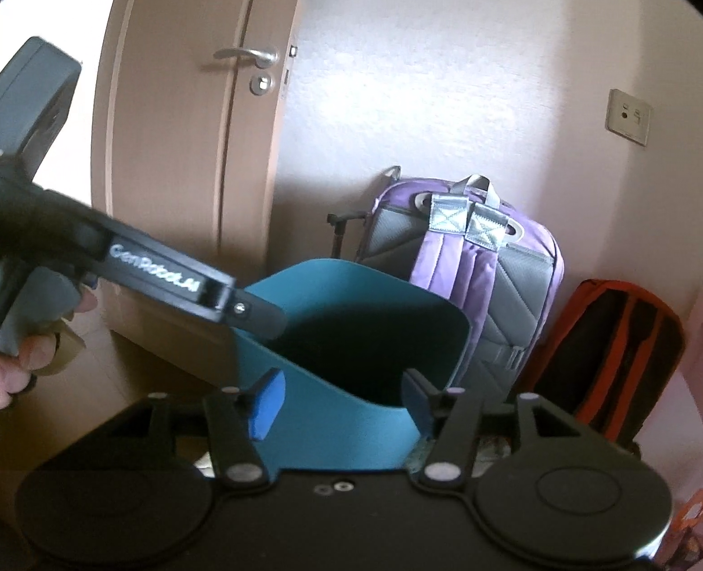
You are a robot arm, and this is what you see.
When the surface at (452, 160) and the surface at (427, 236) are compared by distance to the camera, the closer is the surface at (427, 236).
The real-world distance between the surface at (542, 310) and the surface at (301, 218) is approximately 60 cm.
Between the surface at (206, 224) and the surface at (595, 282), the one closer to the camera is the surface at (595, 282).
